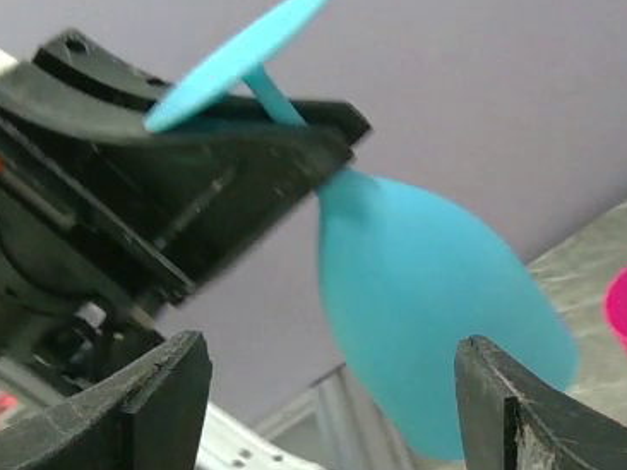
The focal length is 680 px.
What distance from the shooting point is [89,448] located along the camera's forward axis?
3.37 inches

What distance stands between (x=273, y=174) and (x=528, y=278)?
0.346ft

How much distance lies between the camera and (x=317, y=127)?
220 millimetres

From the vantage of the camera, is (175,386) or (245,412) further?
(245,412)

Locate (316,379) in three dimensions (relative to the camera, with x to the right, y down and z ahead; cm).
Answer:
(0.4, 18.2, 84.4)

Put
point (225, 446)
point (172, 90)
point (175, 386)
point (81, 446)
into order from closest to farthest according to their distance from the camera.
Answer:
point (81, 446)
point (175, 386)
point (172, 90)
point (225, 446)

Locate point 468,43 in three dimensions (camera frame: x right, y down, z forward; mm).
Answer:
(153, -188, 663)

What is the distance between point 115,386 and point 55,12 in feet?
1.861

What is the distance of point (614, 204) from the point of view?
2.562 feet

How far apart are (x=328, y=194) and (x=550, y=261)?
1.926 ft

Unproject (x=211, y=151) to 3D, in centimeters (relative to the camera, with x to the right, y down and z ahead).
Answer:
(-3.3, -2.7, 22.7)

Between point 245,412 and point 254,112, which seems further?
point 245,412

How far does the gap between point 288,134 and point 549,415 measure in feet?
0.483

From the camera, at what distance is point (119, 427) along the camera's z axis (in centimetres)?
9.6

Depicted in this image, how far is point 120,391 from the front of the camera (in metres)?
0.106

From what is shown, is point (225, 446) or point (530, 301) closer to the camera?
point (530, 301)

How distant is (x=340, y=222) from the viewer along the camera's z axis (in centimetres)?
23.5

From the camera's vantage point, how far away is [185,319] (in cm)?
76.8

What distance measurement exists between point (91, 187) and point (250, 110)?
0.061 metres

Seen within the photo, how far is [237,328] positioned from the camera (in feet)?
2.578

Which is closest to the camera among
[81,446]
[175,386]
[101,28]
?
[81,446]

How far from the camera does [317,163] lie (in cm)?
22.2

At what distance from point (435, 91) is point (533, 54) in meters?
0.107
